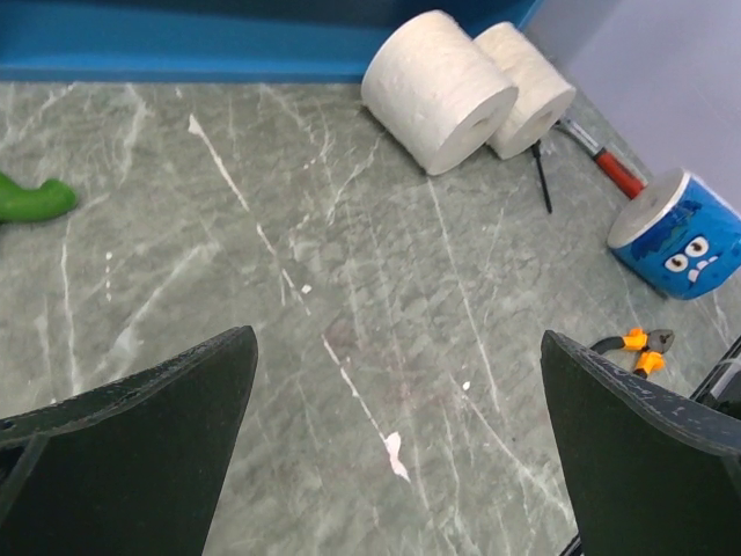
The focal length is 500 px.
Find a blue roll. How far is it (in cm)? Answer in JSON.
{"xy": [682, 238], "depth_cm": 50.5}
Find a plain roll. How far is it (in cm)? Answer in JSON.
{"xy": [440, 95], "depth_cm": 42.7}
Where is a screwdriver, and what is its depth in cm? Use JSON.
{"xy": [628, 182], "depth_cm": 66.1}
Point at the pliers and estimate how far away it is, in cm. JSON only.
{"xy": [651, 342], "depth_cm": 50.6}
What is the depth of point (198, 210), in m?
0.361
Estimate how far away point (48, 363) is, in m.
0.271
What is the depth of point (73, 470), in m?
0.070
